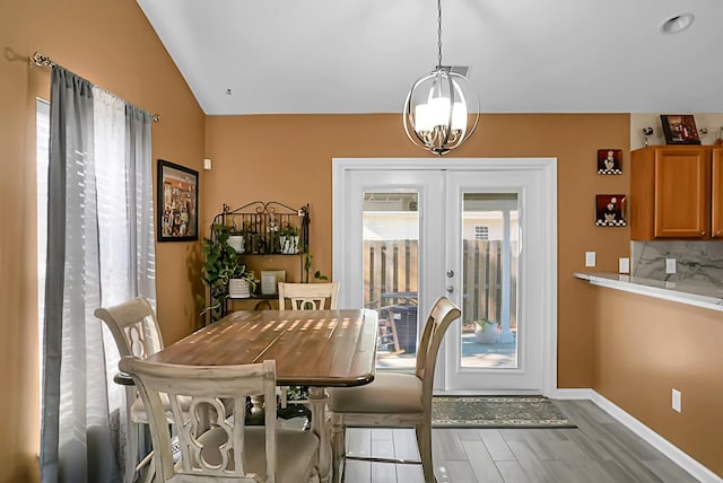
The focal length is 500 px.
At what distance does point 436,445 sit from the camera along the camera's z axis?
3174 millimetres

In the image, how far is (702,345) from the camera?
8.84 ft

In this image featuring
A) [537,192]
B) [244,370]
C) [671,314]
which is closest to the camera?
[244,370]

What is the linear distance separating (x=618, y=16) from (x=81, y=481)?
380 cm

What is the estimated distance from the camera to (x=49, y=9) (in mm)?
2230

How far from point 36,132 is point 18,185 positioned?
27cm

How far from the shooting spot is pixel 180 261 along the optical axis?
3.66m

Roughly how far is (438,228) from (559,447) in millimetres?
1815

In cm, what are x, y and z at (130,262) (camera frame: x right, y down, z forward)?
(-128, 12, 279)

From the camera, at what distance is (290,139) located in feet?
13.5

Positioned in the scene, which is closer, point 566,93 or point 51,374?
point 51,374

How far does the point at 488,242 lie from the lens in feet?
13.6

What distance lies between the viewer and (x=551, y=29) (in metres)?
3.17

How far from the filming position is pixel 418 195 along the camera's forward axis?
4156 millimetres

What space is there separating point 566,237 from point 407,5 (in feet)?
7.23

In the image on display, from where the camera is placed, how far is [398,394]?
8.18ft

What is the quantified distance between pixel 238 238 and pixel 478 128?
2.12 metres

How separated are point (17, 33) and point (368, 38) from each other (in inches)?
78.2

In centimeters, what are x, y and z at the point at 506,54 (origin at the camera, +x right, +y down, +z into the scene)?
(99, -127, 342)

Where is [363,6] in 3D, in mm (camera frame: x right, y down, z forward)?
(10, -1415, 3021)

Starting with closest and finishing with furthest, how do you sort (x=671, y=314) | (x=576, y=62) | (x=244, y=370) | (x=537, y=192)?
(x=244, y=370), (x=671, y=314), (x=576, y=62), (x=537, y=192)

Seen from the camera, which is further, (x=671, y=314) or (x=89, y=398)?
(x=671, y=314)

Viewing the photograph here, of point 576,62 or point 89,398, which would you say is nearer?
point 89,398
